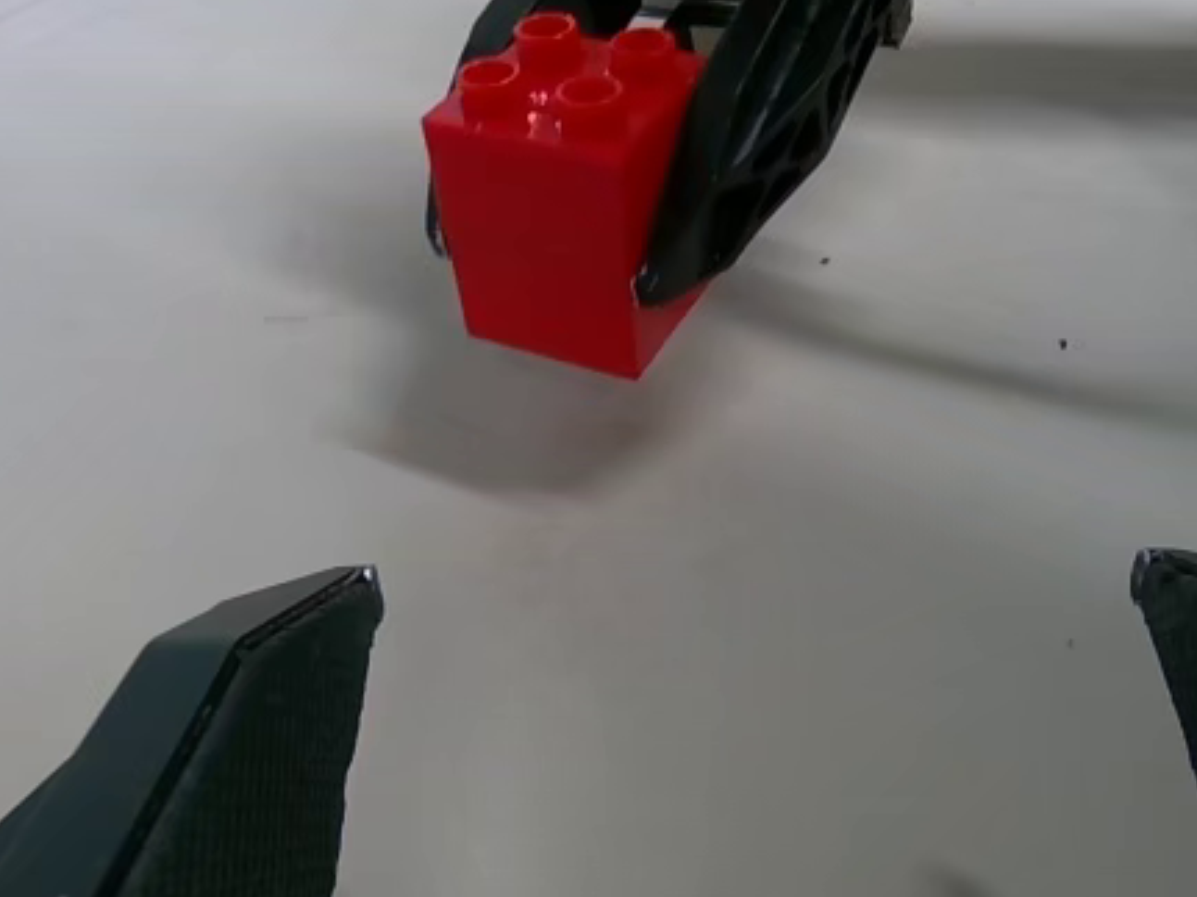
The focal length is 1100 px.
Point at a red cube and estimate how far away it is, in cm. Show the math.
Location: (548, 137)
Edge pixels: (559, 356), (563, 14)
Size in pixels = √((563 − 559)² + (356 − 14)²) = 342 px
Actual size ≈ 4.9 cm
Distance from the camera = focal length × actual size / size in pixels = 1100 × 4.9 / 342 = 15.8 cm
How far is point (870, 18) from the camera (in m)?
0.175
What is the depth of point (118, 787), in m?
0.064
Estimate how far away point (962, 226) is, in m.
0.232
